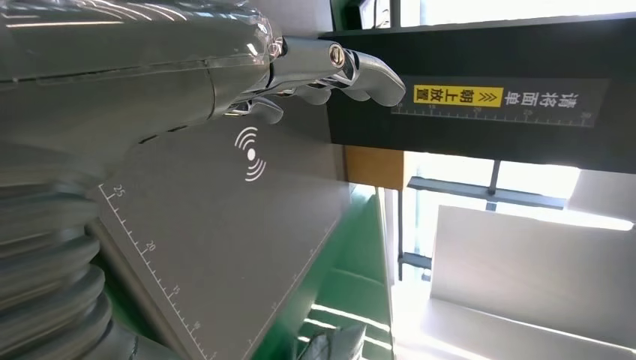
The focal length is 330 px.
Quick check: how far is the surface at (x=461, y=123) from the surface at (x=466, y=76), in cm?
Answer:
5.0cm.
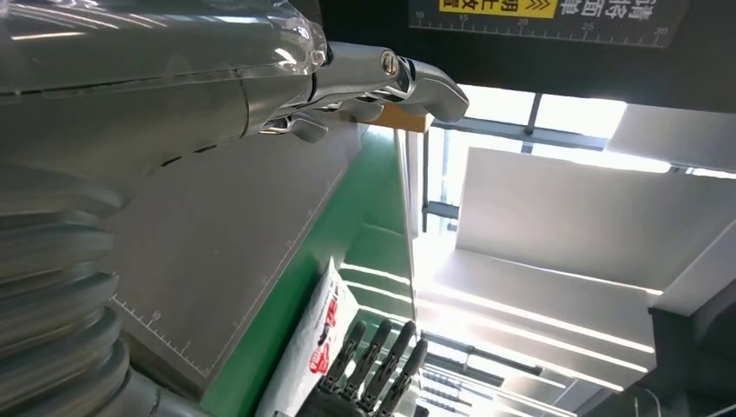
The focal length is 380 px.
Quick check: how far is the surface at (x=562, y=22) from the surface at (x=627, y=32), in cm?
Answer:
4.4cm.
